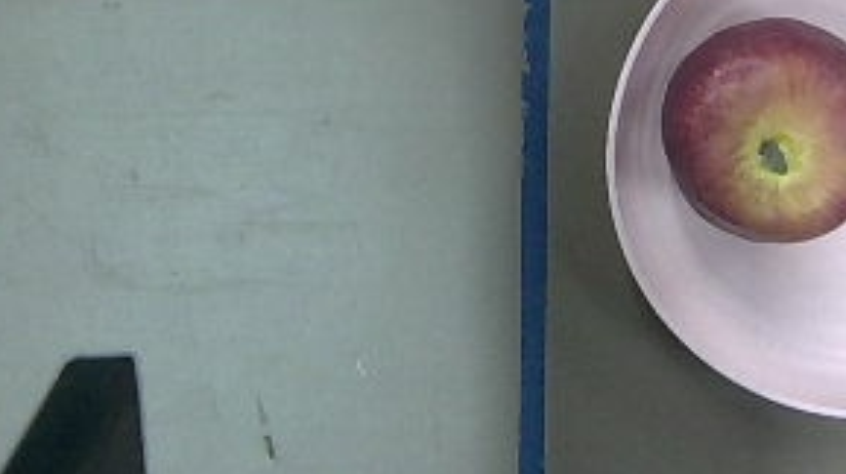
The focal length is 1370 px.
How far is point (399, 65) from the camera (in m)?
0.51
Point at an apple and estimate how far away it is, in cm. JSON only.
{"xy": [774, 141], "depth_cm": 43.7}
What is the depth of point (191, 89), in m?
0.51
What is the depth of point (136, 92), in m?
0.51
